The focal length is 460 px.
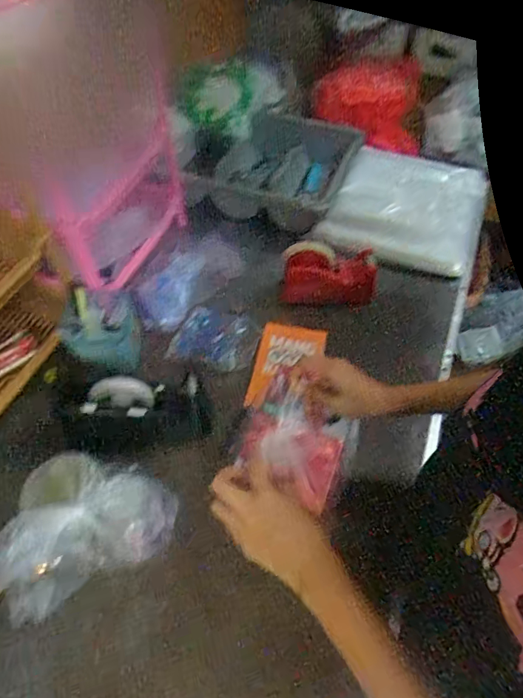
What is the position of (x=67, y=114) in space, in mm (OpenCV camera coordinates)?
(-261, -315, 616)

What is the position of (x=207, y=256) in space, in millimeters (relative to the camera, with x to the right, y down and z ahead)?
(-97, -168, 830)

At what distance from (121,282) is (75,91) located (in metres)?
0.322

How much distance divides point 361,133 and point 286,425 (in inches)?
28.69

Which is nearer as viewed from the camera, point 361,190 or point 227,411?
point 227,411

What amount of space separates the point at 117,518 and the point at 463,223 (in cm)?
77.3

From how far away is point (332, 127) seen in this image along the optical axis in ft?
3.233

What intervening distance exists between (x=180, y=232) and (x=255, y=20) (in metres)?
0.429

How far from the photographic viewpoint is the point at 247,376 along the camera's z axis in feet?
2.276

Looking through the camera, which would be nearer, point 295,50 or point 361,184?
point 361,184

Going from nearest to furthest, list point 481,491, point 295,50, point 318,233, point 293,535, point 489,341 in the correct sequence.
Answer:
point 293,535, point 481,491, point 318,233, point 295,50, point 489,341

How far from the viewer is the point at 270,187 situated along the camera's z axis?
89.7 centimetres

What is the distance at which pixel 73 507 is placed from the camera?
493mm

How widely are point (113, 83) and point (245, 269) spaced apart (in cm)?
34.8

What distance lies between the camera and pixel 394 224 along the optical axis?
0.857 metres

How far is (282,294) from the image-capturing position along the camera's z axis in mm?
777

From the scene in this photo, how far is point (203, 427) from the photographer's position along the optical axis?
631 millimetres

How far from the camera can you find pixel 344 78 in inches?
38.66

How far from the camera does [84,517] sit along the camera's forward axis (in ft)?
1.609

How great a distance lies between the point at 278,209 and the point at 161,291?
0.288 meters

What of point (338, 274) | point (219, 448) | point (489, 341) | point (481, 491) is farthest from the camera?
point (489, 341)

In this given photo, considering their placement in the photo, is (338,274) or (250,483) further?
(338,274)

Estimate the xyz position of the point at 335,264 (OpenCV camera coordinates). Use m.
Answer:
(0.127, -0.144, 0.780)
